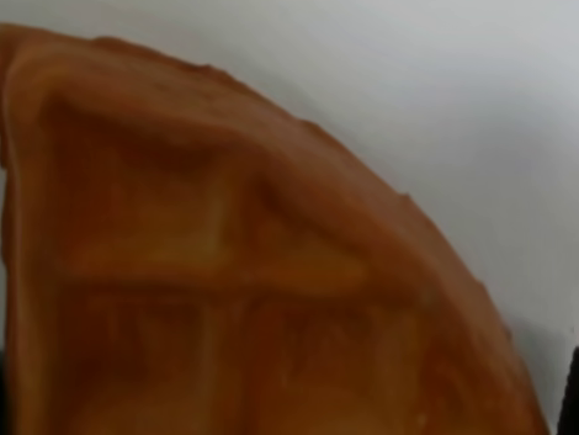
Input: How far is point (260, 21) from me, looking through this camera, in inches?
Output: 4.8 in
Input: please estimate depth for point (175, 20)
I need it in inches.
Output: 4.7 in
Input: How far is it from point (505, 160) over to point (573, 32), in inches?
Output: 1.0 in
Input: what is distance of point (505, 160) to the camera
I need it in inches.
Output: 5.0 in
